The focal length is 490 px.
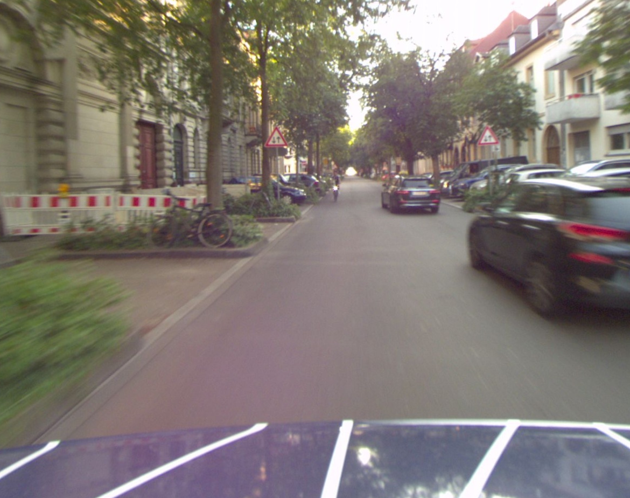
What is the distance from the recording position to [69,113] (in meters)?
14.5

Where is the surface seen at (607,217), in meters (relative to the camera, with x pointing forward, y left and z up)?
(4.13, -2.56, 0.28)

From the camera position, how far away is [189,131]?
25.6m

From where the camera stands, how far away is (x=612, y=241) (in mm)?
4019

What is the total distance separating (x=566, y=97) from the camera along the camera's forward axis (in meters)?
23.7

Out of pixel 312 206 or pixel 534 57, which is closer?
pixel 312 206

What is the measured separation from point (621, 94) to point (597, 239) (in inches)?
215

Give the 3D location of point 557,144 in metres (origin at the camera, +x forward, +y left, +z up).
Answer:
(25.84, -13.51, 5.77)

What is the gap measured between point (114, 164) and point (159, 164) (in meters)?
4.67

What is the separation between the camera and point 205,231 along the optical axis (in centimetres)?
966

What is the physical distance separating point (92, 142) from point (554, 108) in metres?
20.3

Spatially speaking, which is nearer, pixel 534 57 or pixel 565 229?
pixel 565 229

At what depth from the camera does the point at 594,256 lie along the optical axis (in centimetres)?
411

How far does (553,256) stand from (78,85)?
15289 mm

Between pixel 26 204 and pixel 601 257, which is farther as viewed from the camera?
pixel 26 204

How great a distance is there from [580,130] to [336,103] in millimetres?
12260

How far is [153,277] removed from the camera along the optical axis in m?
8.73

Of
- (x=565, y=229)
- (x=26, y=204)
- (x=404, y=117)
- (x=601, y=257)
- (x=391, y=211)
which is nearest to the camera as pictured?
(x=601, y=257)

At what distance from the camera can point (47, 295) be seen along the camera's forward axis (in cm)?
428

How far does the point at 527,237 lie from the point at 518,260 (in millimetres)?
349

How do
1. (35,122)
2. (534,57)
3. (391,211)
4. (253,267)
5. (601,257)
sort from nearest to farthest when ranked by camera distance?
(601,257) < (253,267) < (35,122) < (391,211) < (534,57)

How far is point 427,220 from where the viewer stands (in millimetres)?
16490

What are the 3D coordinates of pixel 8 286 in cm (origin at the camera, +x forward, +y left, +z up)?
(437, 253, -28)
